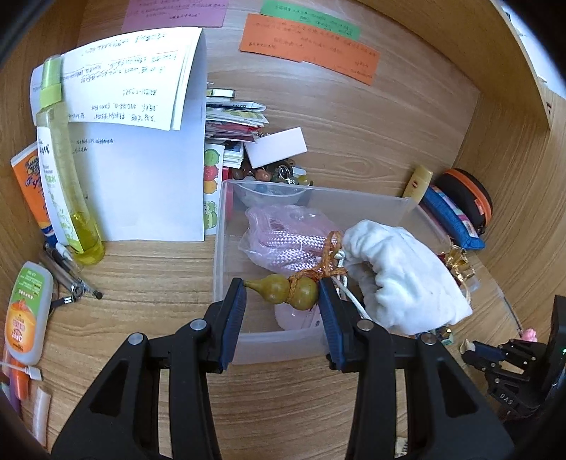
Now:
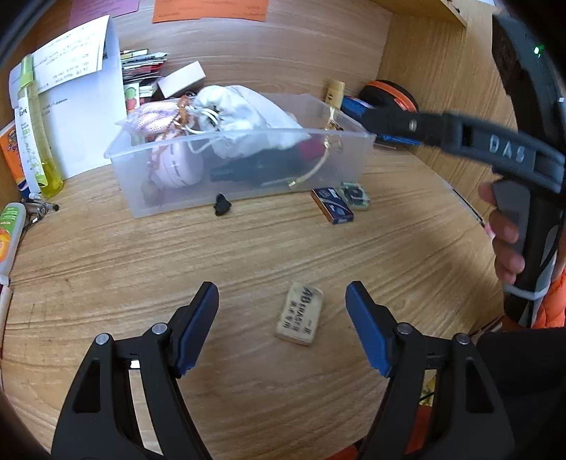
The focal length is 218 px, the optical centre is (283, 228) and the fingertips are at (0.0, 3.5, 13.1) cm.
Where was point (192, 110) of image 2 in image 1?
[343, 261]
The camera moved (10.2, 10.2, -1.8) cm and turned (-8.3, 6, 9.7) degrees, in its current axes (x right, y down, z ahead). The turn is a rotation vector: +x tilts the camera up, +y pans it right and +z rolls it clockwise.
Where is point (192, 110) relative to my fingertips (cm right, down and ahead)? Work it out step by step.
Same point in image 1: (343, 261)
Lens distortion: too large to triangulate
Estimated depth ≈ 15.4 cm
Right of the camera ≈ -7.7 cm
Down from the camera ≈ -10.1 cm
From the fingertips = (right, down, depth) - fingertips = (-7.7, -10.1, 15.4) - (0.0, 3.5, 13.1) = (-7.7, -13.6, 2.3) cm
Would closing now pinch that exact spot? no
